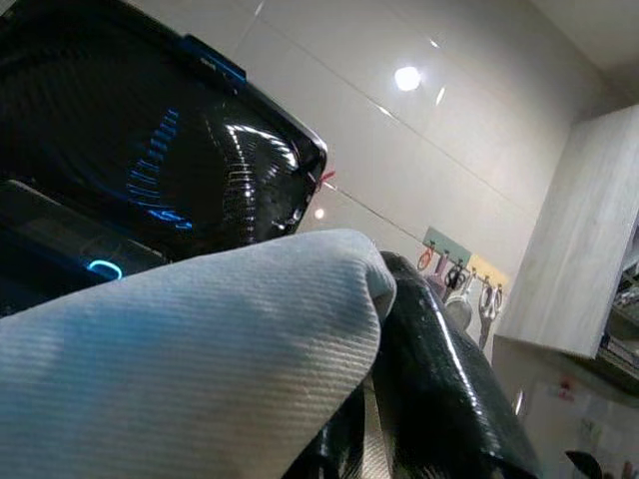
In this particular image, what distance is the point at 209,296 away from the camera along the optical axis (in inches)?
2.35

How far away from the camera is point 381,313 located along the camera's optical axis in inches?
2.64

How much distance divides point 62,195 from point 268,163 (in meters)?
0.280

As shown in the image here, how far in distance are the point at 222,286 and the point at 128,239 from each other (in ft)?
1.965

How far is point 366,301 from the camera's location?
0.205 ft

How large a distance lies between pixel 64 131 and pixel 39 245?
0.161 m

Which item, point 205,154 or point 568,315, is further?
point 568,315

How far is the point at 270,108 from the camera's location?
66.5 cm

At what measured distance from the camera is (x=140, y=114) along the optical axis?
0.554 metres

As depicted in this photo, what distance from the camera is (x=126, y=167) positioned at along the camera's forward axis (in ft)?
1.767

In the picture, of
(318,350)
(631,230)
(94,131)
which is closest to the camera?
(318,350)

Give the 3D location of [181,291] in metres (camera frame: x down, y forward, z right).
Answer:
(0.009, 0.061, -0.020)

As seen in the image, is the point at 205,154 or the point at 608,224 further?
the point at 608,224

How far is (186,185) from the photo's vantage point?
56.0 centimetres

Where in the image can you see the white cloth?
(179, 338)

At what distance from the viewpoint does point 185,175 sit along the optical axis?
0.561 m

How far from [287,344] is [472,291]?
127.7 centimetres

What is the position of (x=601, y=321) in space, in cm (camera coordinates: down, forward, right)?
(22.9, 103.5, 73.9)
